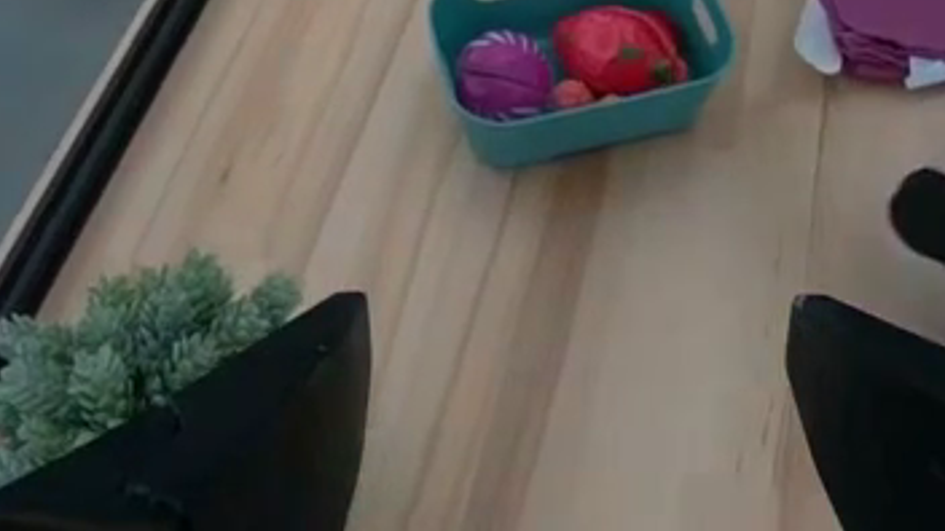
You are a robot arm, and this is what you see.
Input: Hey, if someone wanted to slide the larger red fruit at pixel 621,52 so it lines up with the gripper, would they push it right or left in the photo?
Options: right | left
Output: left
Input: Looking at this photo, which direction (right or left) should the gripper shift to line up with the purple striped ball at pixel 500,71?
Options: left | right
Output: left
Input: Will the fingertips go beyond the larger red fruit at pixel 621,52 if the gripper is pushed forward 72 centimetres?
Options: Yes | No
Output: Yes
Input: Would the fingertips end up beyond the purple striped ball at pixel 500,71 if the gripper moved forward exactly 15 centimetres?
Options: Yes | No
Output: No
